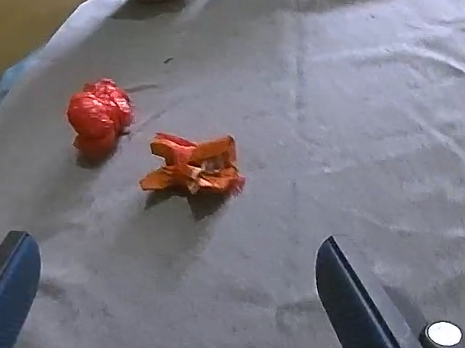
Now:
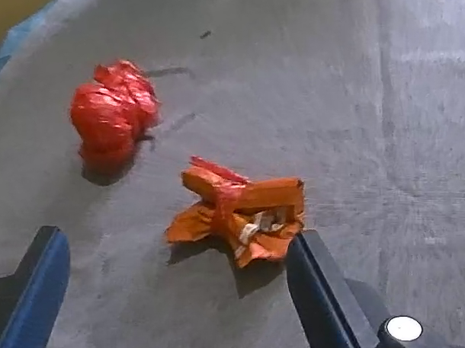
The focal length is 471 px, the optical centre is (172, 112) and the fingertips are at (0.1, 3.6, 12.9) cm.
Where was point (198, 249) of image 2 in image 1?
[165, 196]
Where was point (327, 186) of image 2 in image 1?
[254, 146]
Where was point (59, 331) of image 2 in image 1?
[59, 267]
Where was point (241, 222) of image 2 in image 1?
[192, 168]
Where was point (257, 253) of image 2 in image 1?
[203, 184]
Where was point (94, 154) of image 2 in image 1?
[86, 142]
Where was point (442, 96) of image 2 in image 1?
[341, 80]
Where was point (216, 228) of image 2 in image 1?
[176, 178]
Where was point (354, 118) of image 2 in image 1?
[275, 102]
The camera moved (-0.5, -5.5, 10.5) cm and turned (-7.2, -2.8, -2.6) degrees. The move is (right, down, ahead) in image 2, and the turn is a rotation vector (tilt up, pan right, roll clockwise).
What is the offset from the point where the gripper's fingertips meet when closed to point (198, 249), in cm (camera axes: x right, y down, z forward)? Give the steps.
Match in image 1: (165, 196)
Lens distortion: small
Without the rotation = (165, 196) rotated by (7.2, 2.8, 2.6) degrees = (186, 136)
Disparity in y = 136 - 249 = -113 px
Pixels from centre = 136 - 112 = 24 px
Depth = (focal length * move down - pixels from centre * move ahead) / disparity = (471 * (-5.5) - 24 * 10.5) / (-113) = (-2590.5 - 252) / (-113) = -2842.5 / (-113) = 25.2 cm
Right of the camera: about 1.4 cm
Down from the camera: about 7.6 cm
Offset = (right, down, depth) - fingertips = (1.4, 7.6, 25.2) - (0.1, 3.6, 12.9) = (1.3, 4.0, 12.3) cm
If I closed now, would that point be between the fingertips? no
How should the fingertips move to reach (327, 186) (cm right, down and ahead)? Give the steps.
Match in image 1: (254, 146)
Lens distortion: small
Without the rotation = (254, 146) rotated by (7.2, 2.8, 2.6) degrees = (278, 91)
Disparity in y = 91 - 186 = -95 px
Pixels from centre = 91 - 112 = -21 px
Depth = (focal length * move down - pixels from centre * move ahead) / disparity = (471 * (-5.5) - (-21) * 10.5) / (-95) = (-2590.5 - (-220.5)) / (-95) = -2370 / (-95) = 24.9 cm
Right of the camera: about 8.6 cm
Down from the camera: about 4.1 cm
Offset = (right, down, depth) - fingertips = (8.6, 4.1, 24.9) - (0.1, 3.6, 12.9) = (8.5, 0.5, 12.0) cm
If I closed now, would that point be between the fingertips? no
